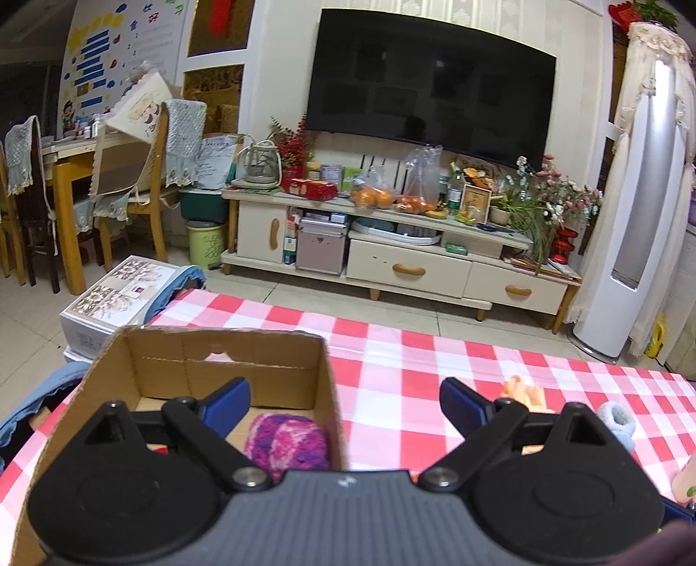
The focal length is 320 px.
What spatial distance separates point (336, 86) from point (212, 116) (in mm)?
731

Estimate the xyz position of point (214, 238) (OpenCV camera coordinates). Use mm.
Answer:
(-641, -320, 1460)

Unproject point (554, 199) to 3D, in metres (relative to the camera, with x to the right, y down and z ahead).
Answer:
(0.980, -0.497, 1.245)

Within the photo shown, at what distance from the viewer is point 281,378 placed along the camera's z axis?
1.002 feet

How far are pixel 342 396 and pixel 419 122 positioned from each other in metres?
1.338

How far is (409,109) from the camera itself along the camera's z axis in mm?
1248

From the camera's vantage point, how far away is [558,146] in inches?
47.98

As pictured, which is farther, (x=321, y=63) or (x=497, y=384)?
(x=321, y=63)

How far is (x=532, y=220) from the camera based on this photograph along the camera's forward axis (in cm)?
127.5

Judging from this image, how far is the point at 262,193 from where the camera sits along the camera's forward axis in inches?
51.54

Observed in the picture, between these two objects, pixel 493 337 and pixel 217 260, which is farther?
pixel 217 260

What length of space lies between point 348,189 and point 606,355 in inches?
58.60

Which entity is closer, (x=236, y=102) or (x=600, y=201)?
(x=600, y=201)

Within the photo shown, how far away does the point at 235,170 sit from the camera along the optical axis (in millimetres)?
1435

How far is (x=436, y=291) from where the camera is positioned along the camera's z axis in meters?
1.360

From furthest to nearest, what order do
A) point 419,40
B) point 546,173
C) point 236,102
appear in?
1. point 236,102
2. point 546,173
3. point 419,40

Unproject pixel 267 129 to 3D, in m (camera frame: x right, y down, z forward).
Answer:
(-0.392, -0.867, 1.415)

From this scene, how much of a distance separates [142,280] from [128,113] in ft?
3.184

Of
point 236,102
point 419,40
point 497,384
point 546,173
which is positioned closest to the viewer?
point 497,384

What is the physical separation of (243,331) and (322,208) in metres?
1.077

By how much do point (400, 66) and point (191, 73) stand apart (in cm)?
112.9

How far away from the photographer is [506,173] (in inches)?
52.31

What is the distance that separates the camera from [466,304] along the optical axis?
136.1cm
